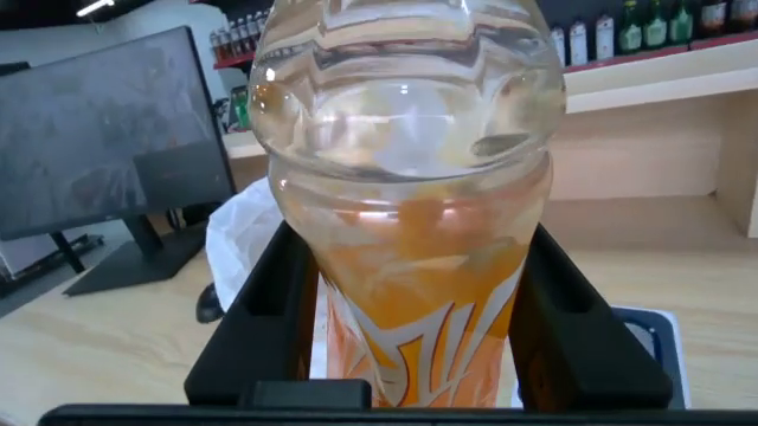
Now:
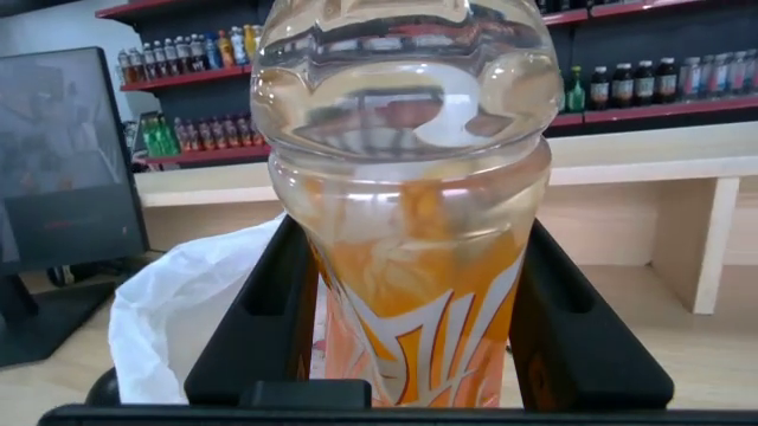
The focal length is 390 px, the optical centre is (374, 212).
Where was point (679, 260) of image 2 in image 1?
[739, 185]
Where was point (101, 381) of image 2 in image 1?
[205, 291]
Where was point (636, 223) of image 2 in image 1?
[696, 150]
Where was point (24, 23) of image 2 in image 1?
[136, 15]
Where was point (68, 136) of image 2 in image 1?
[170, 103]
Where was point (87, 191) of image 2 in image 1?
[187, 147]
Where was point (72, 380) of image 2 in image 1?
[187, 291]
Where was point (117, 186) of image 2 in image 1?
[208, 141]
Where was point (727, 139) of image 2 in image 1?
out of view
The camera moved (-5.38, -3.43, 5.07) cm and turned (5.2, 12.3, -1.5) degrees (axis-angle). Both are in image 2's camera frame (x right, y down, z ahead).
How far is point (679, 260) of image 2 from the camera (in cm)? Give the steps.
Match in image 1: (739, 185)
Lens distortion: small
Without the rotation = (739, 185) rotated by (-5.2, -12.3, 1.5) degrees = (606, 229)
Shift in x = 606 - 679 = -73 px
Pixels from centre = 606 - 374 = 232 px
Depth = (focal length * move right - pixels from centre * move ahead) / shift = (390 * (-5.38) - 232 * 5.07) / (-73) = (-2098.2 - 1176.24) / (-73) = -3274.44 / (-73) = 44.9 cm
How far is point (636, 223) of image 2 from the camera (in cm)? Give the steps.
Match in image 1: (696, 150)
Lens distortion: small
Without the rotation = (696, 150) rotated by (-5.2, -12.3, 1.5) degrees = (574, 198)
Shift in x = 574 - 636 = -62 px
Pixels from centre = 574 - 374 = 200 px
Depth = (focal length * move right - pixels from centre * move ahead) / shift = (390 * (-5.38) - 200 * 5.07) / (-62) = (-2098.2 - 1014) / (-62) = -3112.2 / (-62) = 50.2 cm
